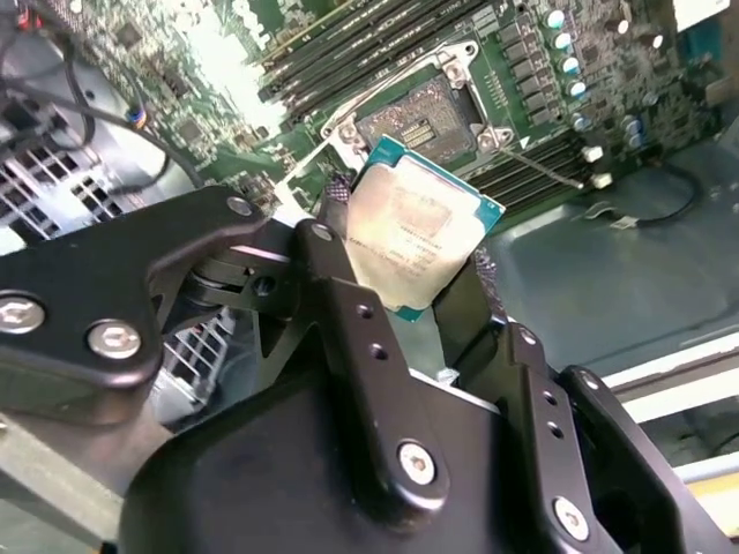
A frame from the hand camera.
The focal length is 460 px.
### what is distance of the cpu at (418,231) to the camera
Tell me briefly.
14.3 centimetres or so.

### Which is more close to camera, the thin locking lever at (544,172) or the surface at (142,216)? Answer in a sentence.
That's the surface at (142,216).

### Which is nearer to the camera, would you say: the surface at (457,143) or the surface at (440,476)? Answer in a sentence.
The closer one is the surface at (440,476).

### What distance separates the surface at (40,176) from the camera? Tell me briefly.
27.4 centimetres, roughly.

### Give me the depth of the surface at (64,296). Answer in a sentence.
It's about 6.3 centimetres away.

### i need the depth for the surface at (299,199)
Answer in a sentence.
The depth is 30.9 centimetres.

